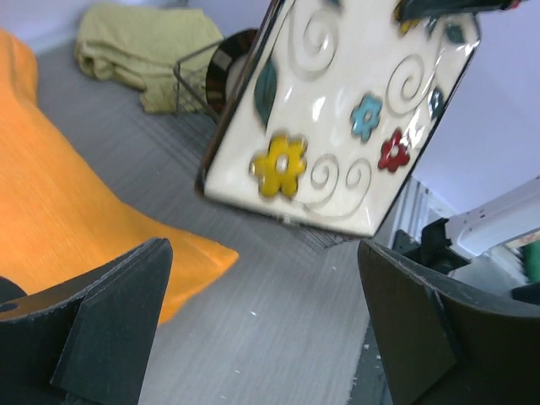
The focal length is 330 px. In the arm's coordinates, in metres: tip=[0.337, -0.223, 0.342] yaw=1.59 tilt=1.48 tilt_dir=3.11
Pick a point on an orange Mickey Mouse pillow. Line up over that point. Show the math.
Orange Mickey Mouse pillow: at (66, 225)
Spot straight below the gripper: (144, 356)
Offset right in the image ≈ -0.103 m
Offset up in the image ≈ 0.074 m
Image right, in the arm's axes = (cos(yaw), sin(yaw)) = (cos(1.59), sin(1.59)) = (-0.019, 1.000)
Image up, in the arm's axes = (-sin(yaw), cos(yaw)) = (-1.000, -0.019)
Move = offset right · image right + offset up · image up = -0.103 · (-0.019, 1.000) + 0.074 · (-1.000, -0.019) = (-0.072, -0.104) m
Goal = tip + move = (0.337, -0.223) + (-0.072, -0.104) = (0.265, -0.327) m
Length of the move = √((-0.072)² + (-0.104)²) = 0.126 m
Lined up before the move (within 0.02 m)? 0.126 ≥ 0.02, so no
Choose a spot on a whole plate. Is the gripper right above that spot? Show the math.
Whole plate: at (228, 61)
Spot straight below the gripper: (144, 356)
Offset right in the image ≈ 0.024 m
Offset up in the image ≈ 0.405 m
Image right, in the arm's axes = (cos(yaw), sin(yaw)) = (cos(1.59), sin(1.59)) = (-0.019, 1.000)
Image up, in the arm's axes = (-sin(yaw), cos(yaw)) = (-1.000, -0.019)
Move = offset right · image right + offset up · image up = 0.024 · (-0.019, 1.000) + 0.405 · (-1.000, -0.019) = (-0.405, 0.016) m
Goal = tip + move = (0.337, -0.223) + (-0.405, 0.016) = (-0.068, -0.207) m
Length of the move = √((-0.405)² + 0.016²) = 0.405 m
Lined up (within 0.02 m)? 0.405 ≥ 0.02, so no
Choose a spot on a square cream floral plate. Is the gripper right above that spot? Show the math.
Square cream floral plate: at (338, 101)
Spot straight below the gripper: (144, 356)
Offset right in the image ≈ 0.052 m
Offset up in the image ≈ 0.116 m
Image right, in the arm's axes = (cos(yaw), sin(yaw)) = (cos(1.59), sin(1.59)) = (-0.019, 1.000)
Image up, in the arm's axes = (-sin(yaw), cos(yaw)) = (-1.000, -0.019)
Move = offset right · image right + offset up · image up = 0.052 · (-0.019, 1.000) + 0.116 · (-1.000, -0.019) = (-0.117, 0.050) m
Goal = tip + move = (0.337, -0.223) + (-0.117, 0.050) = (0.220, -0.173) m
Length of the move = √((-0.117)² + 0.050²) = 0.127 m
Lined up (within 0.02 m)? 0.127 ≥ 0.02, so no
